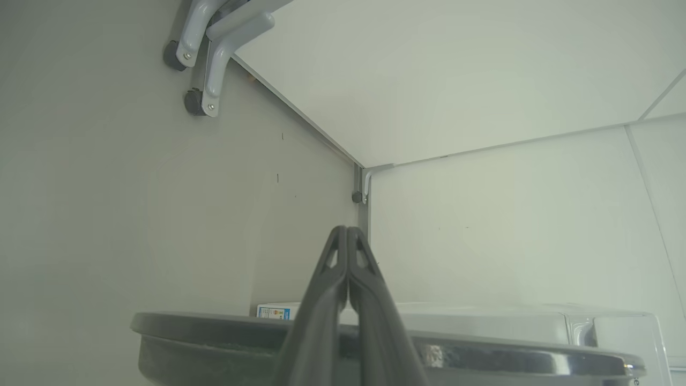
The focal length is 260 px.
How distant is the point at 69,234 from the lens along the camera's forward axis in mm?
384

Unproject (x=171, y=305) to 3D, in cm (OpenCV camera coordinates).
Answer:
(-34.3, 19.9, 51.2)

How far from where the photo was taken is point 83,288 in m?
0.39

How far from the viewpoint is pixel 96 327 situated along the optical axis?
1.312 ft

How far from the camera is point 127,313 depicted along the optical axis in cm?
44.4

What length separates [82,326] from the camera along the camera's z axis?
0.38 m

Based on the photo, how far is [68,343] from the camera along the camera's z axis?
0.37 metres

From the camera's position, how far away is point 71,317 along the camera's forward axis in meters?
0.37

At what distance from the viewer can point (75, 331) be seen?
1.234 feet

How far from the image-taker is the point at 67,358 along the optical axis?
0.36 metres
